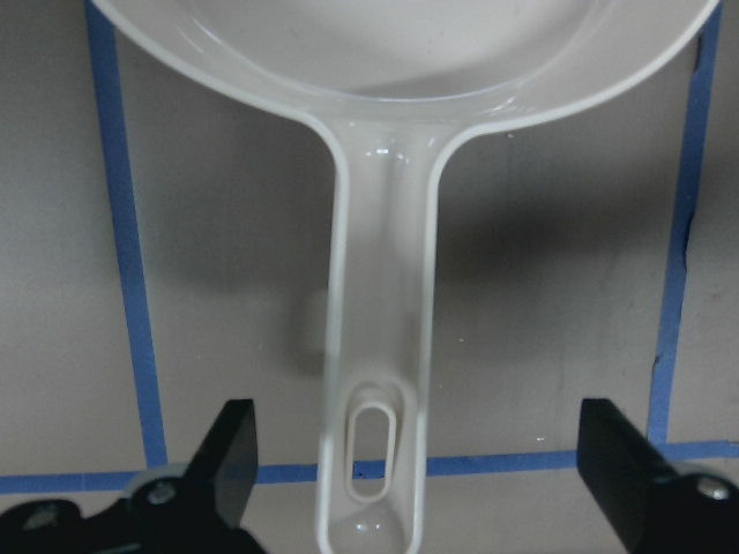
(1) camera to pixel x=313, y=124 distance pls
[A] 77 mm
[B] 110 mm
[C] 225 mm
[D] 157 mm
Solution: D
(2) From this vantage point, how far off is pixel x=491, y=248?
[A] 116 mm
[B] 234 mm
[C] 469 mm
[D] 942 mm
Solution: B
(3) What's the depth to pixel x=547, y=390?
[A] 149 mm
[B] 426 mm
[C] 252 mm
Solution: C
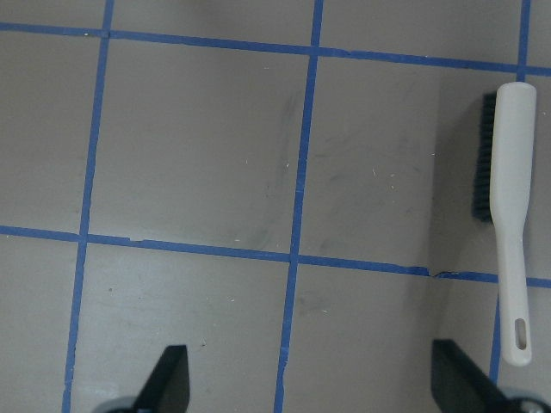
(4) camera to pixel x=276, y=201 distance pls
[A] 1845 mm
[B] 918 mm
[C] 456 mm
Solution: C
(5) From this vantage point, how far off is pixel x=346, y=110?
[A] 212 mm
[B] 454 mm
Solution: B
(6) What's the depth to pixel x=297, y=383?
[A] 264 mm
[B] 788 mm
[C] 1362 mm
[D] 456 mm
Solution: D
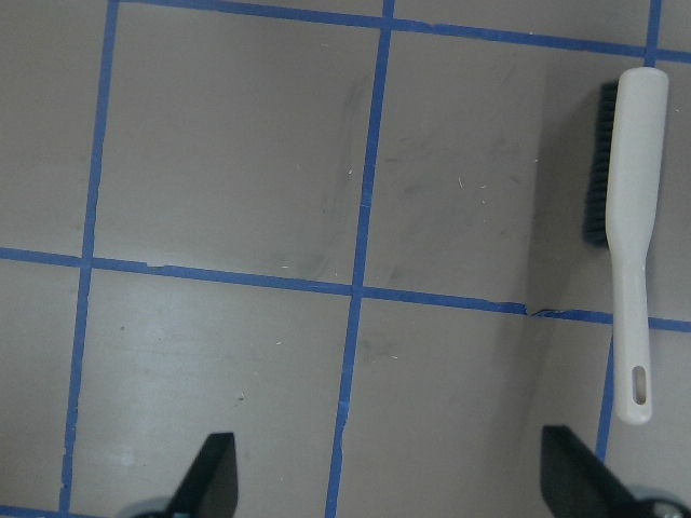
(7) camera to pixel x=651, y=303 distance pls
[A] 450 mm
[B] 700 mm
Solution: A
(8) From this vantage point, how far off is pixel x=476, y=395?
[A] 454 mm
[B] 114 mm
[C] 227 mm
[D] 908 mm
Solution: A
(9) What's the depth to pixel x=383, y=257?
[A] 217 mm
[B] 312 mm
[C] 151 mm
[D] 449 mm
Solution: D
